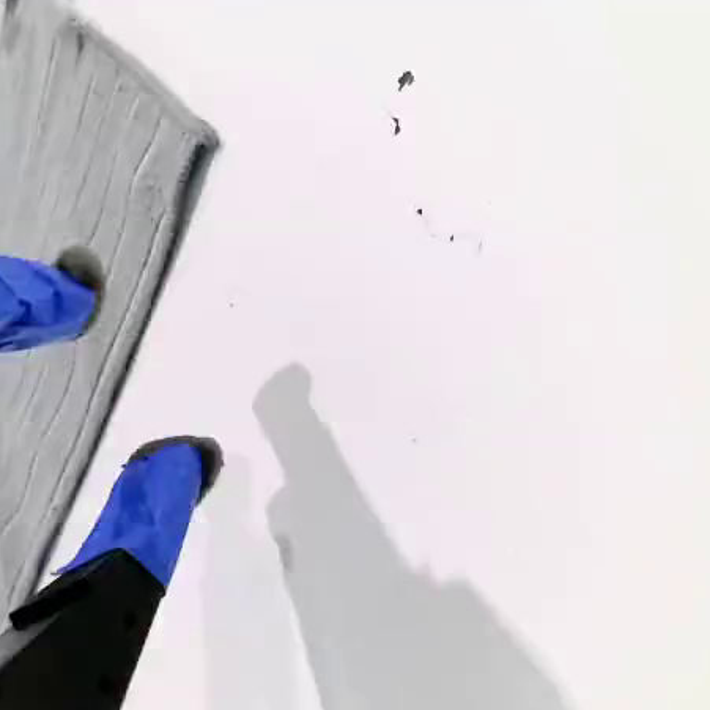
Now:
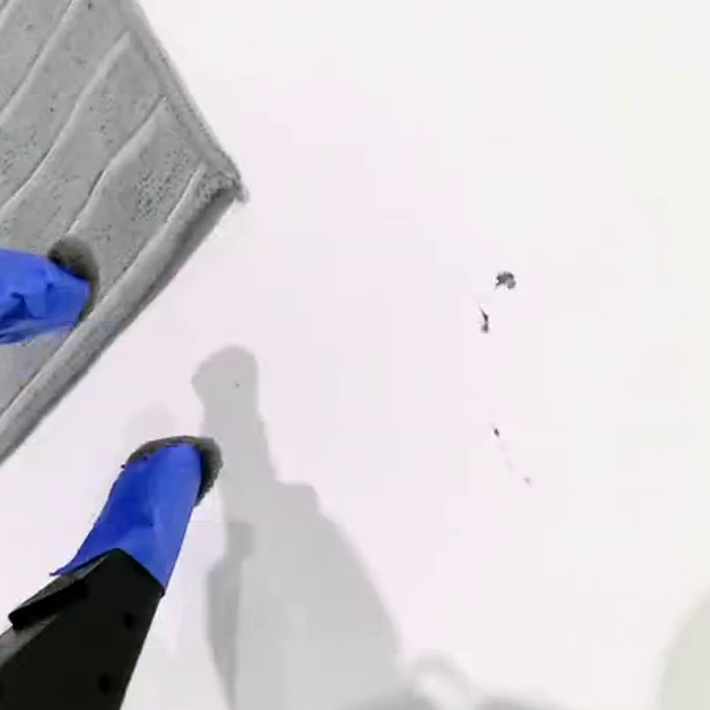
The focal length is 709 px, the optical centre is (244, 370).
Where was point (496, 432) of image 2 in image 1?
[420, 210]
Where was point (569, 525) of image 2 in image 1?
[508, 259]
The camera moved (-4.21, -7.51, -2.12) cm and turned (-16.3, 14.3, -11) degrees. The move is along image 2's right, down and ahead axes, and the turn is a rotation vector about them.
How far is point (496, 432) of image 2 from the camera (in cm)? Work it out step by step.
In image 1: (420, 210)
Lens distortion: small
Without the rotation = (420, 210) rotated by (16.3, -14.3, 11) degrees = (297, 12)
Parallax in y = 12 − 432 = -420 px
Pixels from centre = 12 − 370 = -358 px
Depth = (focal length × move down − pixels from centre × move ahead) / parallax = (709 × (-7.51) − (-358) × (-2.12)) / (-420) = (-5324.59 − 758.96) / (-420) = -6083.55 / (-420) = 14.5 cm
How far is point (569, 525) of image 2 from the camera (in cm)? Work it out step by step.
In image 1: (508, 259)
Lens distortion: small
Without the rotation = (508, 259) rotated by (16.3, -14.3, 11) degrees = (368, 90)
Parallax in y = 90 − 525 = -435 px
Pixels from centre = 90 − 370 = -280 px
Depth = (focal length × move down − pixels from centre × move ahead) / parallax = (709 × (-7.51) − (-280) × (-2.12)) / (-435) = (-5324.59 − 593.6) / (-435) = -5918.19 / (-435) = 13.6 cm
